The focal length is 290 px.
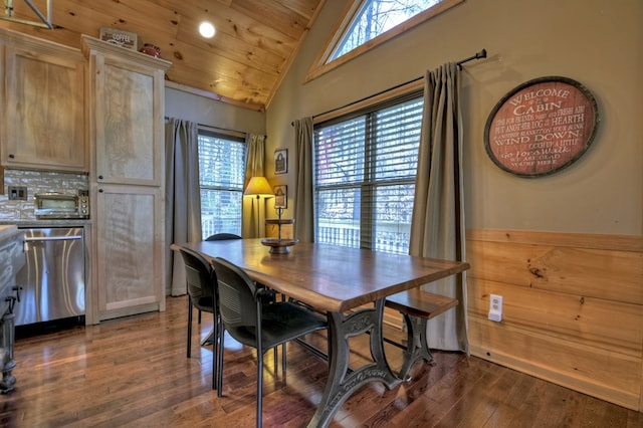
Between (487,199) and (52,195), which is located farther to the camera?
(52,195)

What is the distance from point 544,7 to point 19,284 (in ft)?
13.6

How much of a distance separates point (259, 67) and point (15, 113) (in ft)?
7.87

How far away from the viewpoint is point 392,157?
2.67m

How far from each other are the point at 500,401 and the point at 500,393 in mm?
83

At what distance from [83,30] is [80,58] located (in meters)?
0.39

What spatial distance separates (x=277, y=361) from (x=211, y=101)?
3.18m

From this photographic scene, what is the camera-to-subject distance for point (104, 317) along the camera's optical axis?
2.58 meters

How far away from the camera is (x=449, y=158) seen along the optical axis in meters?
2.08

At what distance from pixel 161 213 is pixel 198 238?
2.41 feet

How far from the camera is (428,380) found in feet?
5.80

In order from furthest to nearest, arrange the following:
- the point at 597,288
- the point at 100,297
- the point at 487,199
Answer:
the point at 100,297 > the point at 487,199 > the point at 597,288

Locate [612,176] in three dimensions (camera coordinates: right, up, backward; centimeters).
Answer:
(160, 21, -159)

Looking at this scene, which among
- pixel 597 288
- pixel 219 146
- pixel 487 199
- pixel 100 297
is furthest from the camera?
pixel 219 146

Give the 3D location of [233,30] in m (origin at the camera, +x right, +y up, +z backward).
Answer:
(-0.97, 2.02, -3.19)

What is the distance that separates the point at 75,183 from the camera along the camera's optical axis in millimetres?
2707

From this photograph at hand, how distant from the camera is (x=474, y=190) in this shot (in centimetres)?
209

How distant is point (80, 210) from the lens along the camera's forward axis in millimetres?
2676

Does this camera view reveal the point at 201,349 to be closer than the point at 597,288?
No

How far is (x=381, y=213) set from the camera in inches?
110

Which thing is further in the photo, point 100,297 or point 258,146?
point 258,146

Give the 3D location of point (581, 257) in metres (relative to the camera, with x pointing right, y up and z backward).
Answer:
(1.50, -0.25, -1.68)

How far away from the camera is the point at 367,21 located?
2.94 meters
